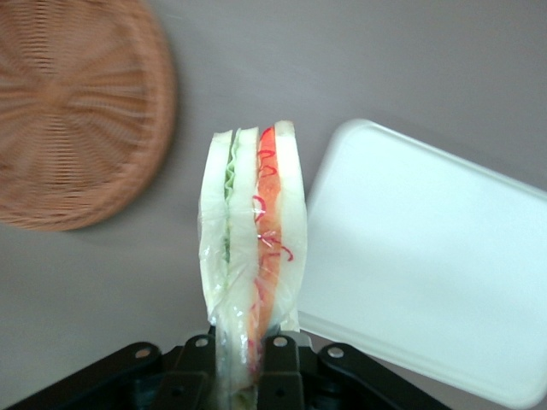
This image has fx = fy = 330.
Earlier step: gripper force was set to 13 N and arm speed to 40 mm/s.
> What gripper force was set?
The gripper force was set to 13 N.
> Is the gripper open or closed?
The gripper is closed around the sandwich.
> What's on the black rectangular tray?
The tray is white, and it's empty.
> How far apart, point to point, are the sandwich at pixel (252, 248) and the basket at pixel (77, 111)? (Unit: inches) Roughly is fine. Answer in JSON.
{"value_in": 13}
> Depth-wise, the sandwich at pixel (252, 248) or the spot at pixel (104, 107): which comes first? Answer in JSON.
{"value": "sandwich at pixel (252, 248)"}
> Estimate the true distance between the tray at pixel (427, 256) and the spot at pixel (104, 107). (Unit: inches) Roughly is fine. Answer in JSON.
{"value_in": 17}
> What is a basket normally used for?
A basket is normally used for holding or carrying things.
